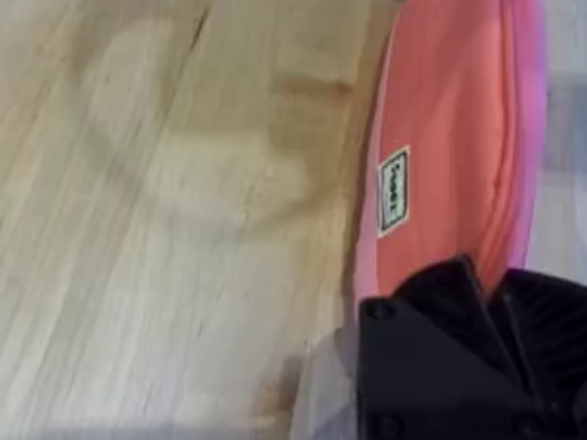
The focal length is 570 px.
(1) Depth estimate for point <94, 225>, please.
a: 33 millimeters
b: 133 millimeters
c: 67 millimeters
d: 267 millimeters
Solution: d: 267 millimeters
(2) What is the distance between the camera and point <177, 203>?
a: 278 millimeters
b: 185 millimeters
Solution: a: 278 millimeters
(3) Which is the closer of the two, point <56, 262> or point <411, 395>?
a: point <56, 262>
b: point <411, 395>
Solution: b: point <411, 395>
(4) How far is point <303, 259> from me, looking through this camera?
a: 153 millimeters
b: 491 millimeters
c: 881 millimeters
d: 274 millimeters
Solution: d: 274 millimeters
(5) Tell me the distance from the viewpoint to point <550, 8>.
a: 579 millimeters
b: 242 millimeters
c: 374 millimeters
d: 156 millimeters
Solution: c: 374 millimeters
